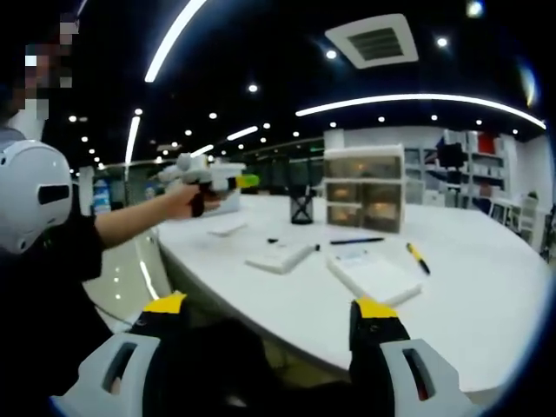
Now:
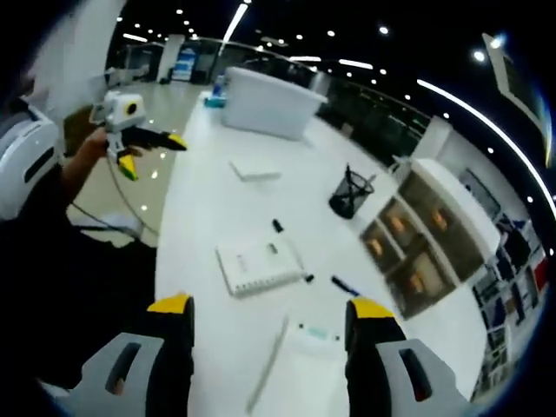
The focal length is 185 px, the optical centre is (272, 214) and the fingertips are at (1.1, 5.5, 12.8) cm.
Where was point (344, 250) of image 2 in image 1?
[325, 232]
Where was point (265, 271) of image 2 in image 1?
[291, 252]
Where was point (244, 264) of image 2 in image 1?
[273, 256]
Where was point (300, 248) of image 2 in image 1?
[297, 242]
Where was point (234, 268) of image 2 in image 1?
[269, 260]
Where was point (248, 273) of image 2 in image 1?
[281, 257]
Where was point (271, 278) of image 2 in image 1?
[298, 252]
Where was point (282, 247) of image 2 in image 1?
[287, 243]
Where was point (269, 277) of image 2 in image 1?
[296, 252]
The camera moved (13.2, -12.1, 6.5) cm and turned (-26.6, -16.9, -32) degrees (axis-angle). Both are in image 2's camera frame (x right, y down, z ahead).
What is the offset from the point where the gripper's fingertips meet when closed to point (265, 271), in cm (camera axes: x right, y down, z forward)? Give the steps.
In image 1: (291, 252)
Lens distortion: small
With the camera's turn undone = (291, 252) rotated by (26.6, 16.9, 32) degrees = (347, 189)
Shift in x = 347 − 265 = 82 px
Pixels from centre = 347 − 272 = 75 px
Depth = (focal length × move right − pixels from centre × move ahead) ÷ shift = (185 × 13.2 − 75 × 6.5) ÷ 82 = (2442 − 487.5) ÷ 82 = 1954.5 ÷ 82 = 23.8 cm
Right of the camera ≈ -1.0 cm
Down from the camera ≈ 7.6 cm
Offset = (right, down, depth) − fingertips = (-1.0, 7.6, 23.8) − (1.1, 5.5, 12.8) = (-2.1, 2.1, 11.0) cm
Would closing now pinch that exact spot? no
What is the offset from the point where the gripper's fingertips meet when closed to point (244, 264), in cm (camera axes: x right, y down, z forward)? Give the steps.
In image 1: (273, 256)
Lens distortion: small
With the camera's turn undone = (273, 256) rotated by (26.6, 16.9, 32) degrees = (328, 182)
Shift in x = 328 − 244 = 84 px
Pixels from centre = 328 − 272 = 56 px
Depth = (focal length × move right − pixels from centre × move ahead) ÷ shift = (185 × 13.2 − 56 × 6.5) ÷ 84 = (2442 − 364) ÷ 84 = 2078 ÷ 84 = 24.7 cm
Right of the camera ≈ -3.9 cm
Down from the camera ≈ 6.9 cm
Offset = (right, down, depth) − fingertips = (-3.9, 6.9, 24.7) − (1.1, 5.5, 12.8) = (-5.0, 1.4, 11.9) cm
Would closing now pinch that exact spot? no
